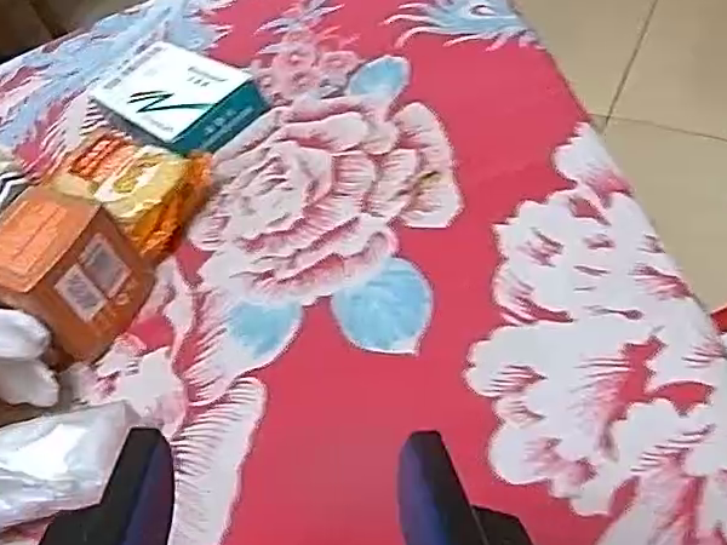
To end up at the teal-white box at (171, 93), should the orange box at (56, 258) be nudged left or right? Right.
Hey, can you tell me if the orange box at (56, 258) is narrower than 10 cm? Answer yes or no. Yes.
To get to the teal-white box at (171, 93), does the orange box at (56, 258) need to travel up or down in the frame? Up.
